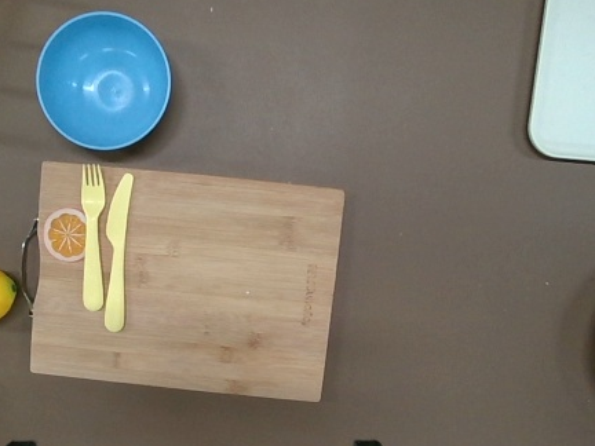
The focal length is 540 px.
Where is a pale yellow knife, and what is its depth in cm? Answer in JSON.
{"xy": [117, 223], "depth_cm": 57.5}
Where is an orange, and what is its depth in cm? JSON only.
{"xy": [65, 225], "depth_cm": 58.0}
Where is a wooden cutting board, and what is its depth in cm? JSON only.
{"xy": [230, 259], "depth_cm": 57.8}
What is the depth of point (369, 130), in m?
0.578
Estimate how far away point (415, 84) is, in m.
0.573
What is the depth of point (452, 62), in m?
0.570
